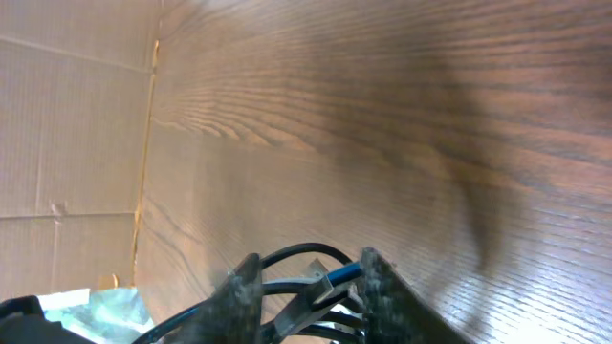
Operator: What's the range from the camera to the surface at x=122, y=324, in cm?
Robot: 88.6 cm.
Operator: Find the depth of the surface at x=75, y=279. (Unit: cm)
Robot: 78.9 cm.
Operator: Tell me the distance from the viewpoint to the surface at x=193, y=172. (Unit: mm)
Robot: 560 mm.
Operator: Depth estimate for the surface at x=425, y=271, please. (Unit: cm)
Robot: 21.7 cm.
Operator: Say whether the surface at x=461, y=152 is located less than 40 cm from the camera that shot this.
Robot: Yes.
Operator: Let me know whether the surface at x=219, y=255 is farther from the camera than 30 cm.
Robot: Yes.
